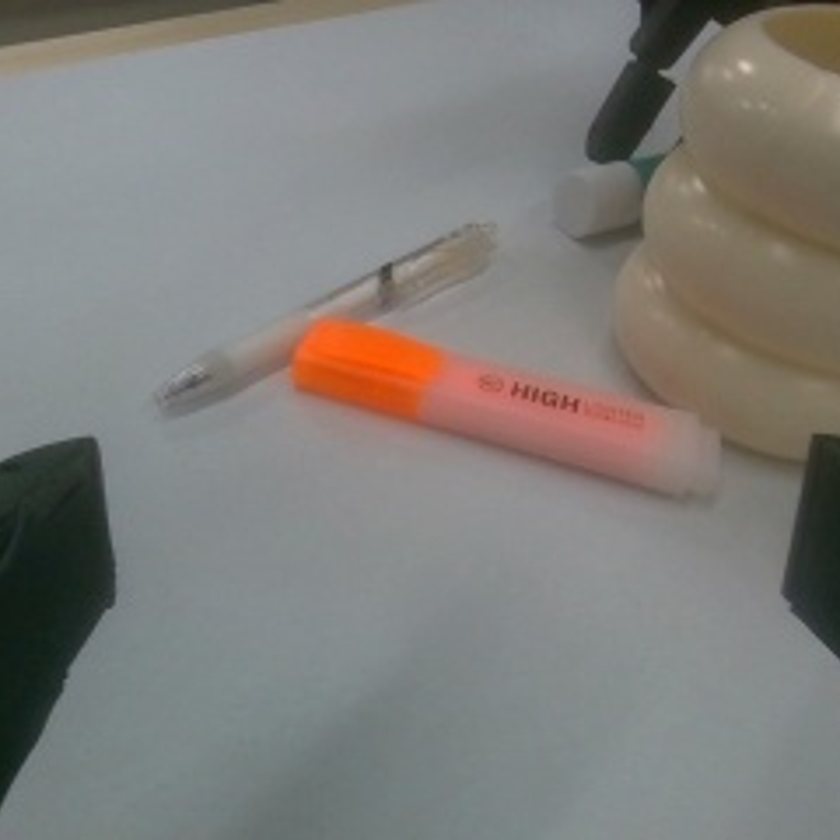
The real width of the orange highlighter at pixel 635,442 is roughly 2 cm.
